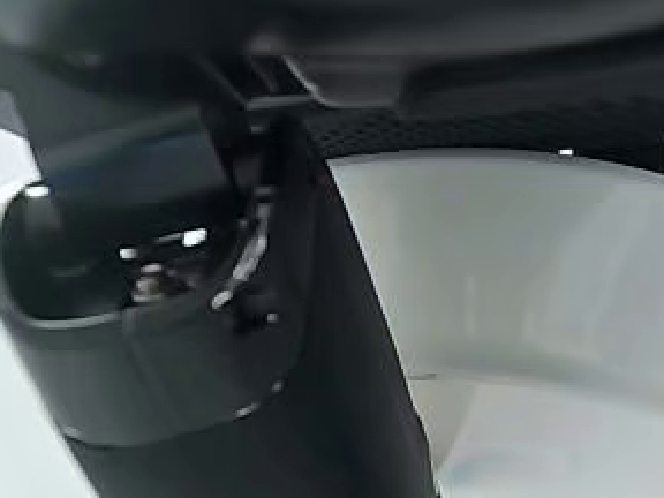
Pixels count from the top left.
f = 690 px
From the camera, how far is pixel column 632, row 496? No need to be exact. Roughly 0.12 m from the viewpoint.
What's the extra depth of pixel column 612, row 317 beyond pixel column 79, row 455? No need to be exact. I'd say 0.04 m.
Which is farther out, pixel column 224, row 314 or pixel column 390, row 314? Pixel column 390, row 314 is further.
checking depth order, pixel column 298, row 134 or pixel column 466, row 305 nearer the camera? That's pixel column 298, row 134.
